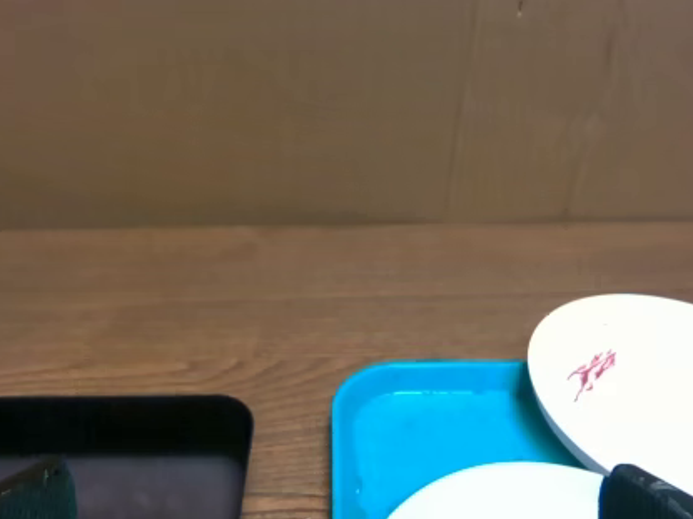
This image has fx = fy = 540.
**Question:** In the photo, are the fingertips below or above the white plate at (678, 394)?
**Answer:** Below.

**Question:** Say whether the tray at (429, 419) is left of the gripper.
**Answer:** Nope.

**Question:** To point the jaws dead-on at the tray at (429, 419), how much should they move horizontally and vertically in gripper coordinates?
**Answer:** Right by 2.3 inches, down by 5.8 inches.

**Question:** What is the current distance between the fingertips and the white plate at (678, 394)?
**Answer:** 13.3 inches.

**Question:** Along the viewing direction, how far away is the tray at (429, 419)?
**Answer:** 13.5 inches.

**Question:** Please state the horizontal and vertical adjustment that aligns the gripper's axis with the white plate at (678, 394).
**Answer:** Right by 8.7 inches, down by 5.4 inches.

